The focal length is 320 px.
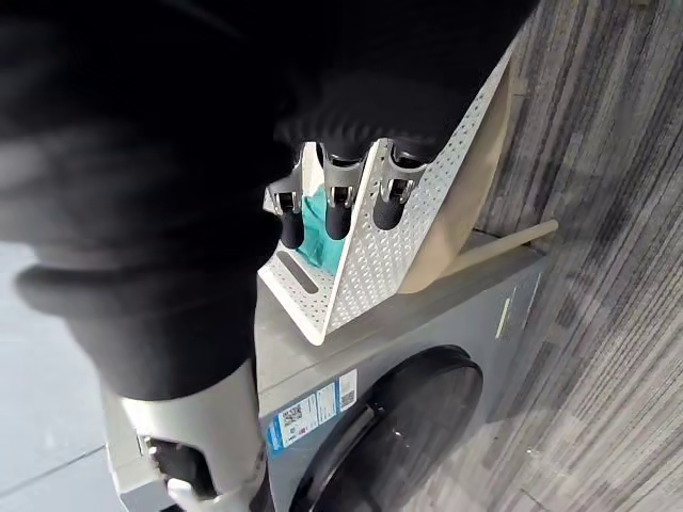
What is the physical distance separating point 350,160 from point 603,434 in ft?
3.006

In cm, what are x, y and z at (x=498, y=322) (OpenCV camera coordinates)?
(35.9, 11.9, 70.1)

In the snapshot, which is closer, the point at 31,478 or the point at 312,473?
the point at 312,473

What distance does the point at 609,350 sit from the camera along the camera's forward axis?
63.5cm

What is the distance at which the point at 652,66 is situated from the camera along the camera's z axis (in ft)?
1.491

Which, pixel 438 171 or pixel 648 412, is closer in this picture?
pixel 438 171

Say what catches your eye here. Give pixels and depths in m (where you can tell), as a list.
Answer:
- basket (374,256): 0.342 m
- teal cloth (311,236)

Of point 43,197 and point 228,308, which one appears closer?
point 43,197

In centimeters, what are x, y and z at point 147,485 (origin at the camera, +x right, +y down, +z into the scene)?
(-18.0, 21.4, 31.8)

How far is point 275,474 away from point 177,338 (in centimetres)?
46.0

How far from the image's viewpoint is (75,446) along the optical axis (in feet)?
2.948

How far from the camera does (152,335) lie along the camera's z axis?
6.3cm

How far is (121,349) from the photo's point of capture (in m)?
0.064

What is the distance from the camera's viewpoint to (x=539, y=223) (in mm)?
659

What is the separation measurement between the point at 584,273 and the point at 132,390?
0.767 meters

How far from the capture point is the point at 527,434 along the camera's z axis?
867 millimetres

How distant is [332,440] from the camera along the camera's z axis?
47.7 cm

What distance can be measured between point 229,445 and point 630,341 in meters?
0.781
